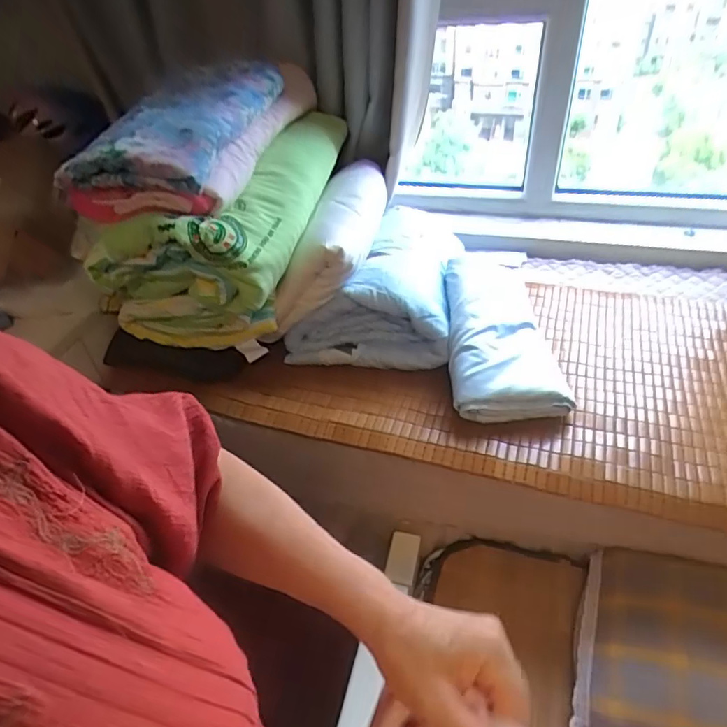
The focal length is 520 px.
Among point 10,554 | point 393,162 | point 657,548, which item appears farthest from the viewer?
point 393,162

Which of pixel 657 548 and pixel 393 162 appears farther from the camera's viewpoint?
pixel 393 162

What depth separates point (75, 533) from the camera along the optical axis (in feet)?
0.795

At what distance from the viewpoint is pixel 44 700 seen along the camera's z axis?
0.195 m

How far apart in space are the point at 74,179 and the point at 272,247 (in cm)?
32.4

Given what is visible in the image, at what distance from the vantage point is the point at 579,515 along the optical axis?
808 mm

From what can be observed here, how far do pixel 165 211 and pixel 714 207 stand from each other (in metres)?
1.193

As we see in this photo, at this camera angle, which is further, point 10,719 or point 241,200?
point 241,200

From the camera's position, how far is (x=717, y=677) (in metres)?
0.713

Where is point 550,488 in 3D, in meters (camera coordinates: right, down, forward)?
(0.278, 0.185, 0.777)

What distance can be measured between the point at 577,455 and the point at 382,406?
1.057 ft

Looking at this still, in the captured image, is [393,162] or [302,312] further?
[393,162]

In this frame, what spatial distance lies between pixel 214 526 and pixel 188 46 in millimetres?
1093

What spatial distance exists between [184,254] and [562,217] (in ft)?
2.991

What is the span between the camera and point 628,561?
86.9cm

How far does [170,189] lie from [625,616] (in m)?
0.941

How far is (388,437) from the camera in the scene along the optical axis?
0.864m

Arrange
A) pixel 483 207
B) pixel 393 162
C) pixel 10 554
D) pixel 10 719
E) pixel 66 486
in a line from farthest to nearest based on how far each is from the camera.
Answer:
pixel 483 207 → pixel 393 162 → pixel 66 486 → pixel 10 554 → pixel 10 719

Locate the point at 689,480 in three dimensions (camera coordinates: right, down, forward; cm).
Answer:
(47.6, 17.1, 76.4)

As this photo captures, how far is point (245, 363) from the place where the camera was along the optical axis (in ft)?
3.237

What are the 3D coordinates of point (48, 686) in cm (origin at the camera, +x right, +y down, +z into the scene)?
(-12.0, 12.2, 19.9)

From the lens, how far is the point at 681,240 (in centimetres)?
120.1

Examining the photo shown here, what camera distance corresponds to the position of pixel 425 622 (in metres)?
0.343
